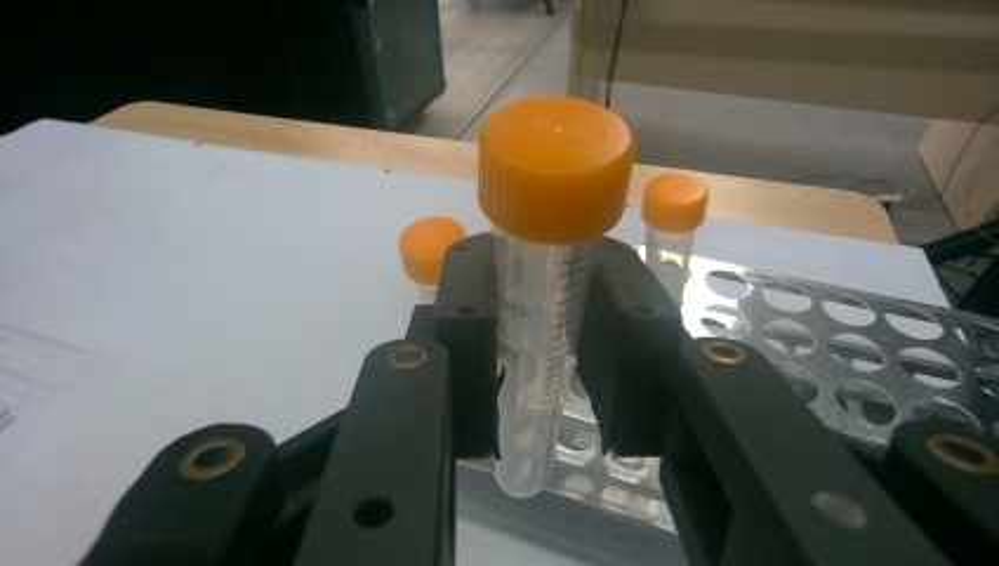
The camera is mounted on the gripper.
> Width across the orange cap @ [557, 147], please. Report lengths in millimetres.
18 mm
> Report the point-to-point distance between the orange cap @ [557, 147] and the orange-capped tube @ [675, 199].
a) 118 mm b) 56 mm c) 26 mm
a
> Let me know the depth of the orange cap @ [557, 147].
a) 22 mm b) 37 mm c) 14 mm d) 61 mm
d
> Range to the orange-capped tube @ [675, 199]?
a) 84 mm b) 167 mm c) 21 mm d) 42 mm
b
